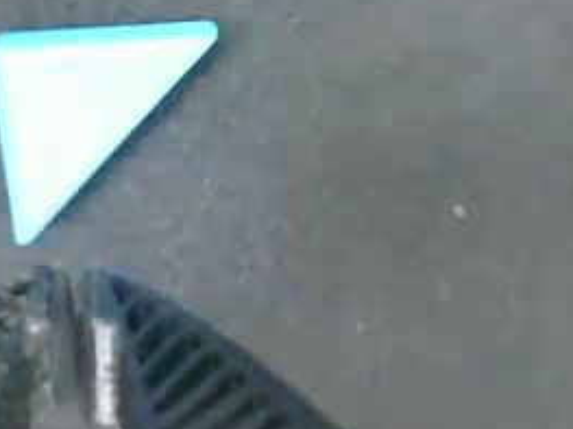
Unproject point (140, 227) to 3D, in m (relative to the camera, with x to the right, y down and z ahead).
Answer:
(-0.025, 0.002, 0.171)

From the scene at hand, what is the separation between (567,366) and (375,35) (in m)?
0.078

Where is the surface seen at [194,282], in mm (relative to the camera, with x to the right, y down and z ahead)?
(-16, 12, 178)

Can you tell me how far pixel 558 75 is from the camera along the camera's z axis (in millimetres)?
167

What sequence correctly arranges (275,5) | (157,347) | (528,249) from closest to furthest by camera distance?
(157,347) → (275,5) → (528,249)

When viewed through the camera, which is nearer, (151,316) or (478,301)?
(151,316)

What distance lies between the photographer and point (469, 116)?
16.9 cm

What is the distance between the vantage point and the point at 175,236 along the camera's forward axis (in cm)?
17.3

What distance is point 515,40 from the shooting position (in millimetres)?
163

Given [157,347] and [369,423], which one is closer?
[157,347]

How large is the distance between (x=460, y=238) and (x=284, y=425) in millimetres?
85

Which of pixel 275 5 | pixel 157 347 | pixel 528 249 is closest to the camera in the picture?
pixel 157 347

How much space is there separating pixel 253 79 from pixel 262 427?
7.3 centimetres

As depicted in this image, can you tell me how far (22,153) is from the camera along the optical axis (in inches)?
6.16

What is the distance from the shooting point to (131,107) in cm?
15.5

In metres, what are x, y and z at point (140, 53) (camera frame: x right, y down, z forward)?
(-0.022, -0.025, 0.150)

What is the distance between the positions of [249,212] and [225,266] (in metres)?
0.012

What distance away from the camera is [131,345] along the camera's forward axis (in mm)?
114

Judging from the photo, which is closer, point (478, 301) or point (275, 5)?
point (275, 5)

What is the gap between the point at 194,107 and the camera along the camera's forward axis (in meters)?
0.162

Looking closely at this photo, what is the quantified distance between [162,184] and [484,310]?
64mm

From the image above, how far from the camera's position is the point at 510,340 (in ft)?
0.632

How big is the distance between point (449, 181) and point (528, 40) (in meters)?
0.027
